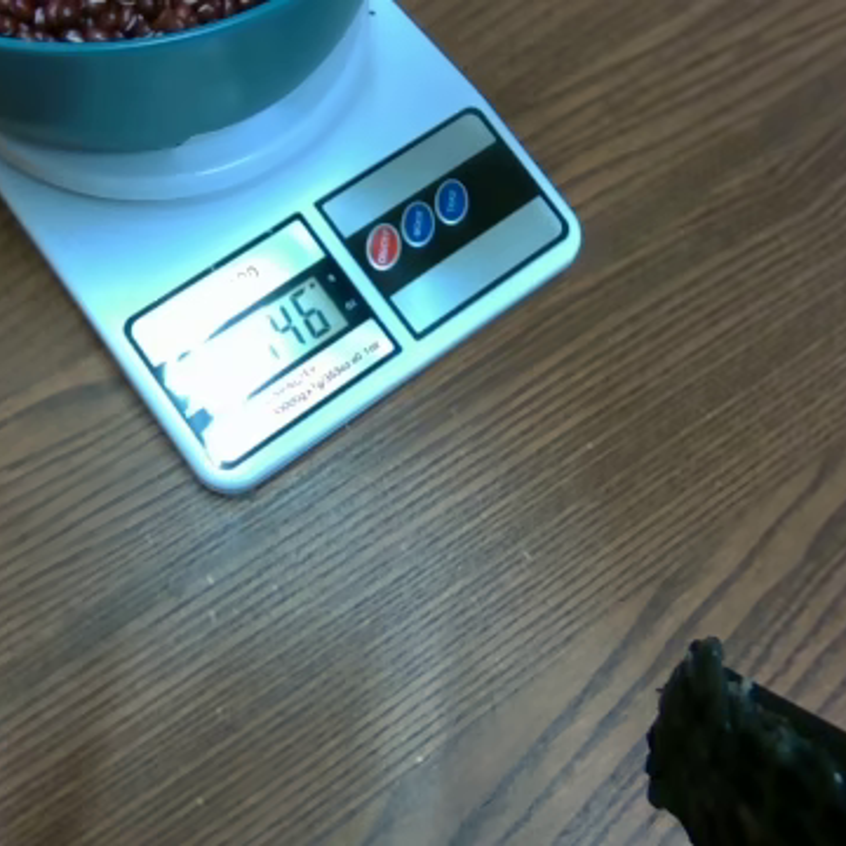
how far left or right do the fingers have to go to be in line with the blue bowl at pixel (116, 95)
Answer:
left: 1.8in
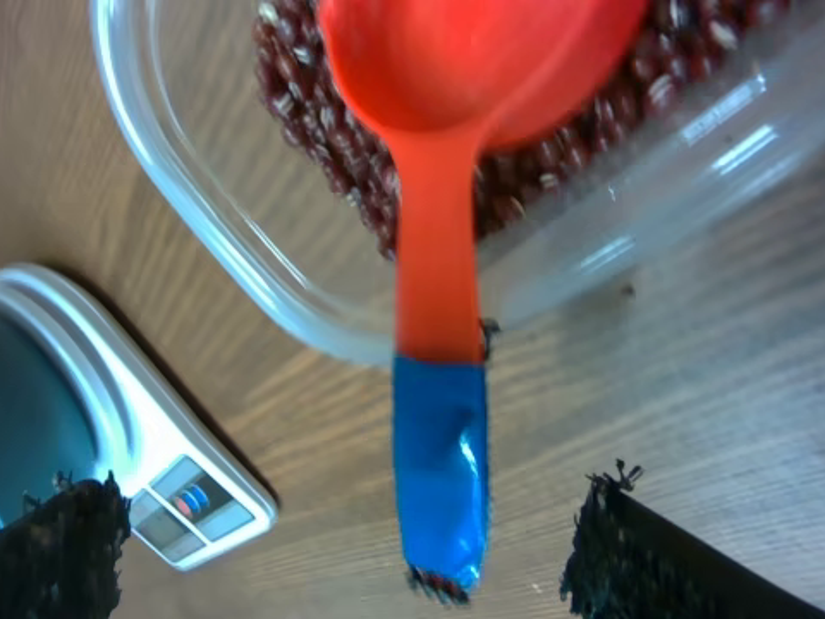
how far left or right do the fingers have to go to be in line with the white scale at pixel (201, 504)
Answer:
left: 3.6in
